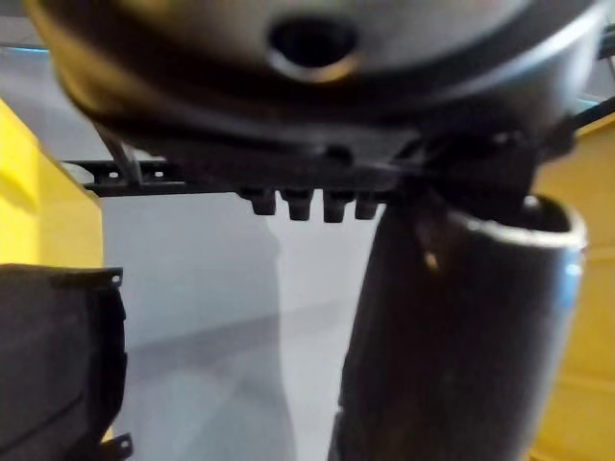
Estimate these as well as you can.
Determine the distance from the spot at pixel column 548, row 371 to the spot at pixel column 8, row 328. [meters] They're about 0.337m apart.
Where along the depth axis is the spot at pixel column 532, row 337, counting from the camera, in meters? That's 0.041m.
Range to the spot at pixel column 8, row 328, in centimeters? Approximately 22.2cm.
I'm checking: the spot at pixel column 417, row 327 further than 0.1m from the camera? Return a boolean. false
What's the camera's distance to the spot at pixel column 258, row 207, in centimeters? Roughly 11.4cm from the viewpoint.
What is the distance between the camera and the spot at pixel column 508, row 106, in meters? Roughly 0.046m from the viewpoint.
